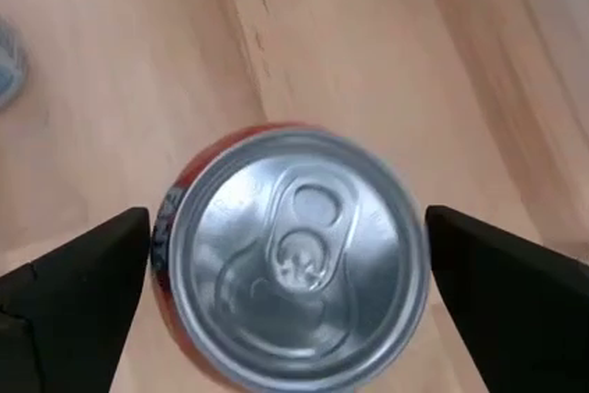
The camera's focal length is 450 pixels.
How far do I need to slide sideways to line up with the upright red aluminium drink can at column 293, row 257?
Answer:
0.2 cm to the left
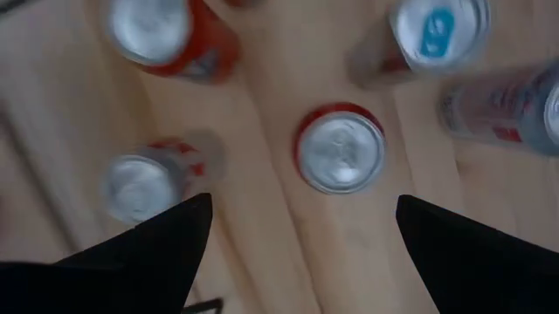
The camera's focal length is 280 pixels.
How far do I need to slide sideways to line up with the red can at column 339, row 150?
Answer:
2.6 cm to the right
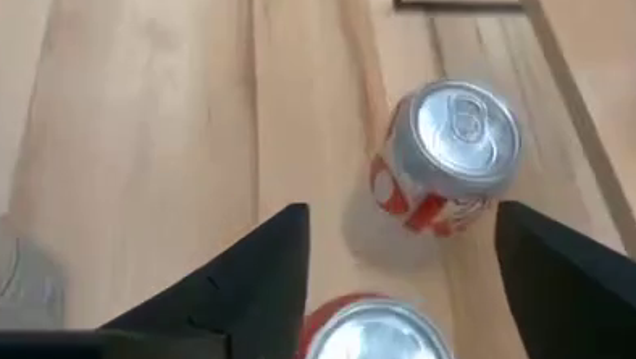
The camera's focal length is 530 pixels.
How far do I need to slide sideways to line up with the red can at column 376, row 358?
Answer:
0.5 cm to the left
